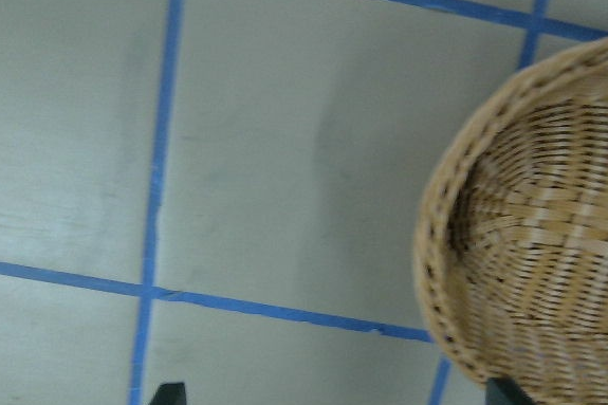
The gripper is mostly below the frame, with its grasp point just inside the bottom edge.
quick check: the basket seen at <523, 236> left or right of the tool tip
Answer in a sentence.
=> With the gripper as reference, the basket seen at <523, 236> sits to the right.
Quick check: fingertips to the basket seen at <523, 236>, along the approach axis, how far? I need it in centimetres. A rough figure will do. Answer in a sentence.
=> Moving straight along its axis, the tool tip reaches the level of the basket seen at <523, 236> after 20 centimetres.
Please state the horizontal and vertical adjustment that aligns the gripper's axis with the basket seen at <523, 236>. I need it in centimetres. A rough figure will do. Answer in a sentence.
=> In the end effector's frame, pointing the fingers straight at the basket seen at <523, 236> calls for a shift of 15 centimetres to the right and 2 centimetres up.
